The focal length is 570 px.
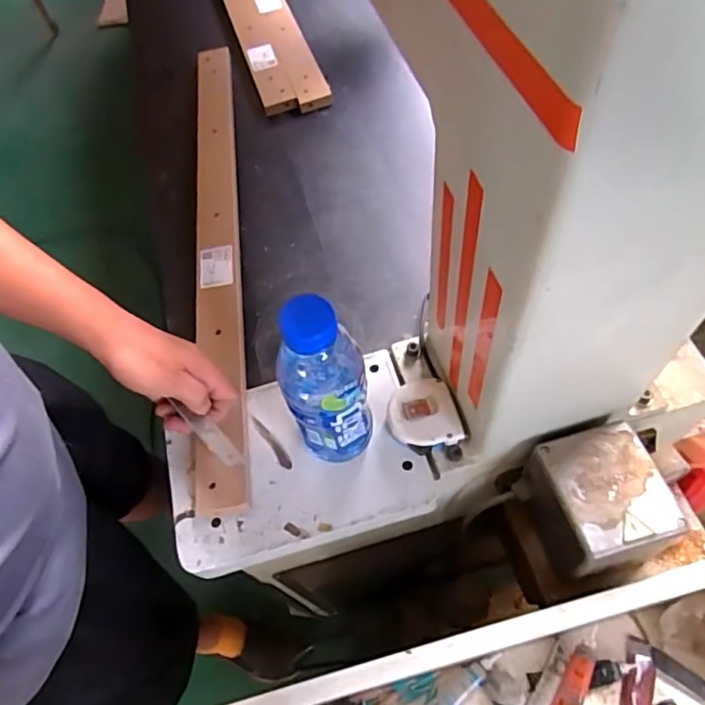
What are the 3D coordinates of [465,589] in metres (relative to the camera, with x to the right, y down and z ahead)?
(0.160, 0.341, 0.828)

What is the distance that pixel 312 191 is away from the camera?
74.5cm

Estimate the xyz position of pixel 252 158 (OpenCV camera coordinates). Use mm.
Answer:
(-146, -281, 809)

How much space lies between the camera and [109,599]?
0.56 m

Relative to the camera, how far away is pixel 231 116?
839 millimetres

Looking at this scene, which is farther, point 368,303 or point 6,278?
point 368,303

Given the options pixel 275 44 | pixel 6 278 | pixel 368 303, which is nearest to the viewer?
pixel 6 278

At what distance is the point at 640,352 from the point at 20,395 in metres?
0.44

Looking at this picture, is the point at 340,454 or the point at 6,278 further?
the point at 340,454

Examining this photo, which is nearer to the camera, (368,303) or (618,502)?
(618,502)

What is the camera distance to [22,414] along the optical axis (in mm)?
364

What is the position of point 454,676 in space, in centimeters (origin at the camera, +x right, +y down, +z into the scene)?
(9.8, 31.4, 56.0)

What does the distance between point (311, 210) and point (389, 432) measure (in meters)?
0.32

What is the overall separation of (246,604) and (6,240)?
0.96m

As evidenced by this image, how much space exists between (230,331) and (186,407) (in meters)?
0.13

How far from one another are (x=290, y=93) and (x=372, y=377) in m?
0.48

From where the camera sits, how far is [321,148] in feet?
2.58

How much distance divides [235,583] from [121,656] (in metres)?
0.60

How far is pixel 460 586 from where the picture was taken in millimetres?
824

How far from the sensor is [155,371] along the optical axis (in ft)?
1.53

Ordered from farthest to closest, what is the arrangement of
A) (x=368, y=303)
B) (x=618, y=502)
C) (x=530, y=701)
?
(x=368, y=303) → (x=530, y=701) → (x=618, y=502)

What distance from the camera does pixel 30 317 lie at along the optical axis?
441 mm

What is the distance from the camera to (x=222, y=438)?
507 mm
